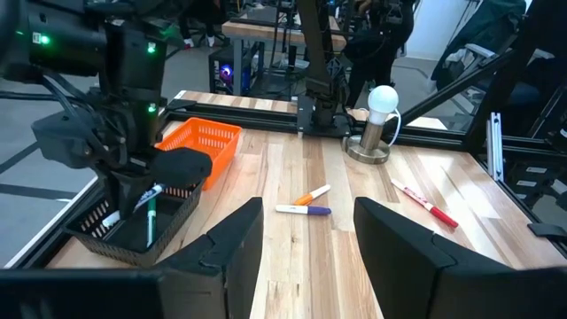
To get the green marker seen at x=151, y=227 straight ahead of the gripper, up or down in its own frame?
Down.
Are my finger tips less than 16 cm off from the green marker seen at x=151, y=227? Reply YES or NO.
NO.
